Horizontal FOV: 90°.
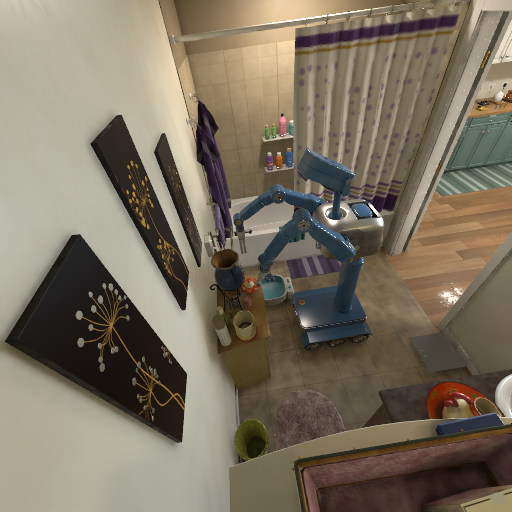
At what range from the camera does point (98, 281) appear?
459 mm

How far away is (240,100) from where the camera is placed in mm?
2437

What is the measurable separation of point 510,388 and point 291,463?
4.456ft

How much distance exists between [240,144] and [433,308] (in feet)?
8.292

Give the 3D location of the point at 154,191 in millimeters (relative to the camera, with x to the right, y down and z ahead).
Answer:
(-329, -209, 823)

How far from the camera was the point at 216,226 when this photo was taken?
177.3 centimetres

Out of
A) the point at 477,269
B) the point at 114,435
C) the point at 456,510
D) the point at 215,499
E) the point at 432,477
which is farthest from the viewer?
the point at 477,269

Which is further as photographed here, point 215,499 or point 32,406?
point 215,499

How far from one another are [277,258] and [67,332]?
8.639 feet

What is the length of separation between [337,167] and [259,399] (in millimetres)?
1780

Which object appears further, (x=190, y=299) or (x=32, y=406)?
(x=190, y=299)

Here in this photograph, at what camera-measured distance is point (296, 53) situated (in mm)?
1655

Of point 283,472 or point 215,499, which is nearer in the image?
point 283,472

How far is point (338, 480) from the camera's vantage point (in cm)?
39.2

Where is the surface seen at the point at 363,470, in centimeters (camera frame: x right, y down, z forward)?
(16.1, 32.0, 37.9)

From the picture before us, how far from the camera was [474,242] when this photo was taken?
2943mm

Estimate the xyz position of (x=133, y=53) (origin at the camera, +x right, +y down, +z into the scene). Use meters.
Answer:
(-0.421, -0.696, 0.873)

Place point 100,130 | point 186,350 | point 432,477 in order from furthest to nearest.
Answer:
1. point 186,350
2. point 100,130
3. point 432,477

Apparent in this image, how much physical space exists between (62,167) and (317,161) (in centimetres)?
100.2

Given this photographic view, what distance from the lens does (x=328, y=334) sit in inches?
83.27

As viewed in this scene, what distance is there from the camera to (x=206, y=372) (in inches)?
47.15

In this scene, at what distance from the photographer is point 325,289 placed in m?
2.436

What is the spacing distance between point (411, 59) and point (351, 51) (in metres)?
0.468
